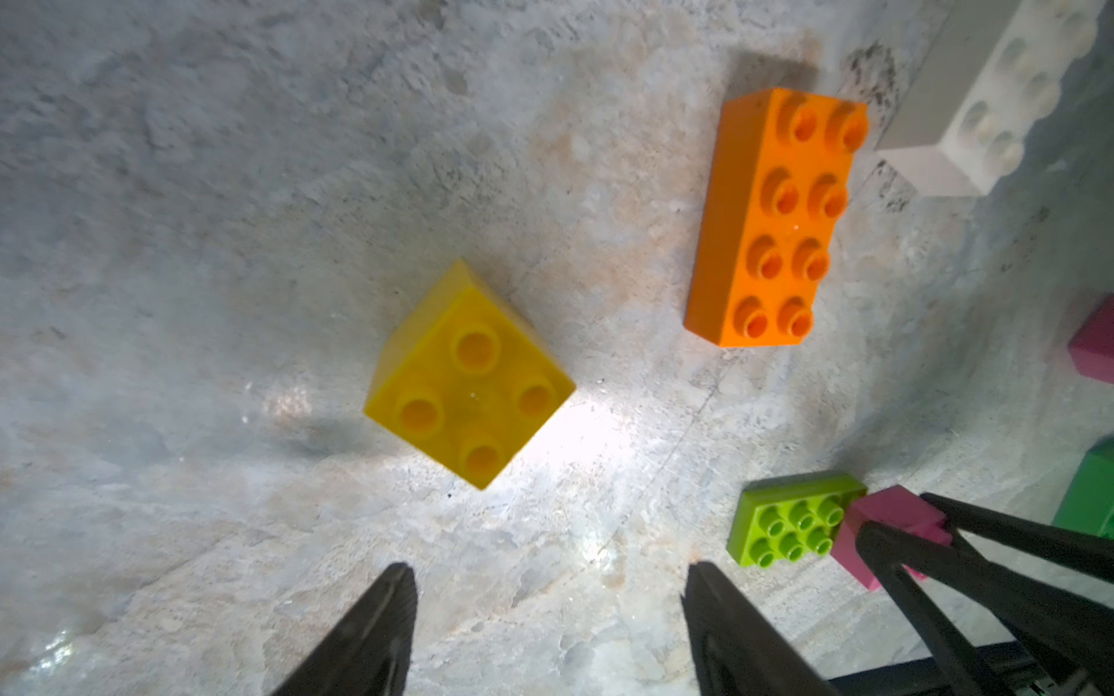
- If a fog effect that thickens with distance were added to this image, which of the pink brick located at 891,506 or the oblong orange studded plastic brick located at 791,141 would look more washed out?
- the pink brick
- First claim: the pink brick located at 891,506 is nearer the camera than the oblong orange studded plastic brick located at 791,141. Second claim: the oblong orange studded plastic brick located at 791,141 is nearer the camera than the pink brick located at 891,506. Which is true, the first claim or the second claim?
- the second claim
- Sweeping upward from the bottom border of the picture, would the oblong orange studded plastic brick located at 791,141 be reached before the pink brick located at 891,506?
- no
